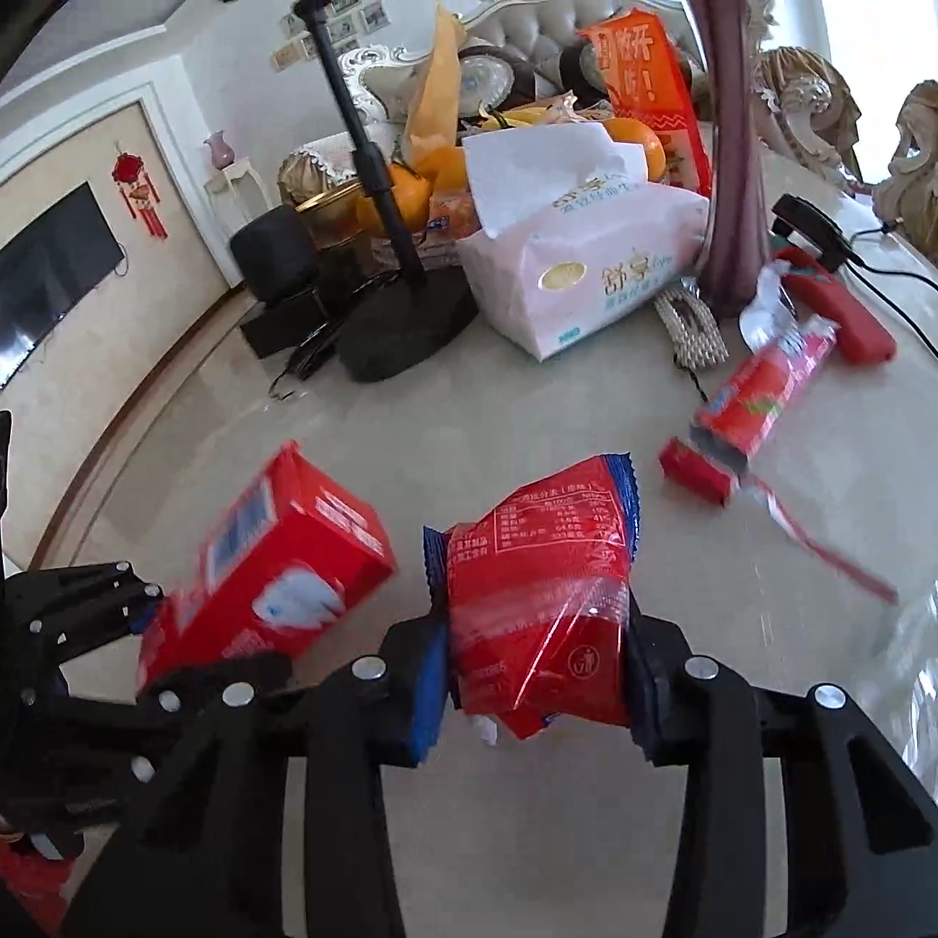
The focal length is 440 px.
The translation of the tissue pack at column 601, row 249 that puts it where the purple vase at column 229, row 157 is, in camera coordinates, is 220 centimeters to the left, 212 centimeters up and 175 centimeters forward.
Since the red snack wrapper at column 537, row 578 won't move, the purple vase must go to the right in the image to meet it.
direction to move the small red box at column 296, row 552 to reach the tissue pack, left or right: right
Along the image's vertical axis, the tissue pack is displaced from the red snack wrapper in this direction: up.
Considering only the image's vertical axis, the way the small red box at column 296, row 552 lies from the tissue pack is down.
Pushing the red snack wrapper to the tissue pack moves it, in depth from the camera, farther
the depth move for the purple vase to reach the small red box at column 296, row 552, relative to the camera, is closer
